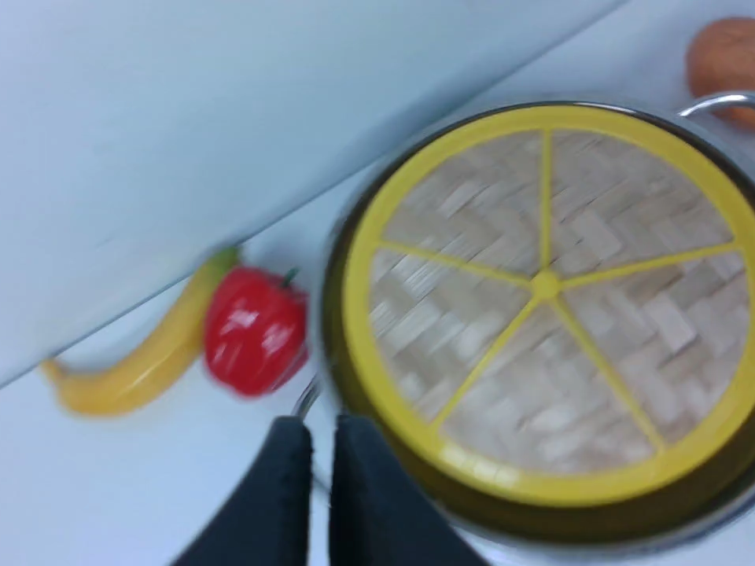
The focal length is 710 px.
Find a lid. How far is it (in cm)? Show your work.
Pixel: (563, 297)
Edge pixels: (562, 105), (562, 505)
Apparent size = 505 - 105 = 400 px
Real size ≈ 22.6 cm
Distance = focal length * real size / apparent size = 710 * 22.6 / 400 = 40.1 cm
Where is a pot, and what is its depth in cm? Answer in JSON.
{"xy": [612, 525], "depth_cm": 36.1}
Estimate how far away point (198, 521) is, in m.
0.486
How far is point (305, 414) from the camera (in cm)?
48.6
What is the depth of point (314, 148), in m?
0.441
